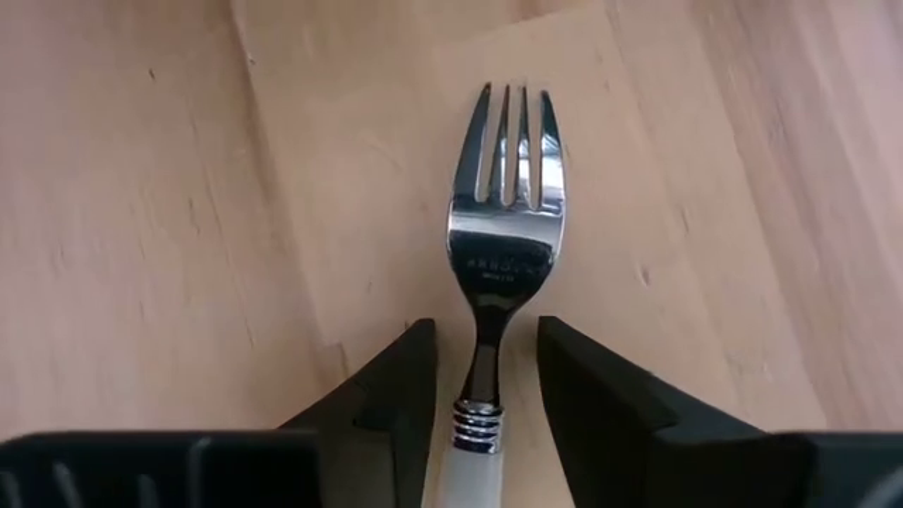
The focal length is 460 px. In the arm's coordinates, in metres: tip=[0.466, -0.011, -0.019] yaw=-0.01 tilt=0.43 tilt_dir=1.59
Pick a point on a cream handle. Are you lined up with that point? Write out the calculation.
Cream handle: at (473, 480)
Where the gripper would land: (491, 333)
Gap right in the image ≈ -0.005 m
Gap up in the image ≈ -0.025 m
Image right, in the arm's axes = (cos(yaw), sin(yaw)) = (cos(-0.01), sin(-0.01)) = (1.000, -0.010)
Image up, in the arm's axes = (-sin(yaw), cos(yaw)) = (0.010, 1.000)
Move = gap right × image right + gap up × image up = -0.005 × (1.000, -0.010) + (-0.025) × (0.010, 1.000) = (-0.005, -0.025) m
New position = tip + move = (0.466, -0.011) + (-0.005, -0.025) = (0.461, -0.036) m
Distance to move = √((-0.005)² + (-0.025)²) = 0.025 m
Lined up (within 0.02 m)? 0.025 ≥ 0.02, so no
